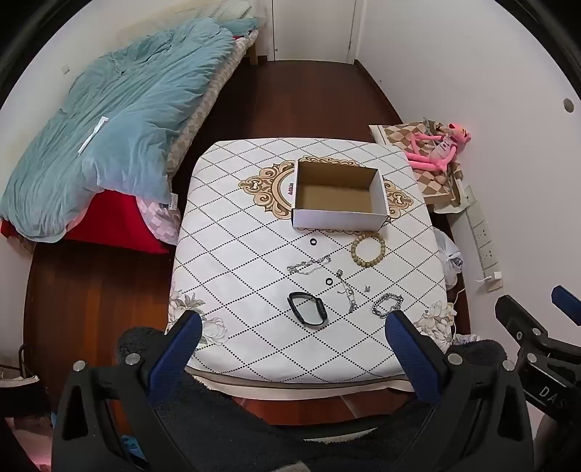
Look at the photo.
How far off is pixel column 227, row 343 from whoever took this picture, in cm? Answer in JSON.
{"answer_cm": 35.1}

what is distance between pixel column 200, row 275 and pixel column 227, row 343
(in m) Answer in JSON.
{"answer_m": 0.137}

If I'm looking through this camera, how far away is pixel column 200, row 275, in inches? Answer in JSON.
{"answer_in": 15.7}

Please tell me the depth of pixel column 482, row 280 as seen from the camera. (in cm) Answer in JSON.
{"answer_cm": 62.9}

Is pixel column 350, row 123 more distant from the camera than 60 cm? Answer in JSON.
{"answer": true}

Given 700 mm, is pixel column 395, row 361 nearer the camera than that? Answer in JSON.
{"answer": true}

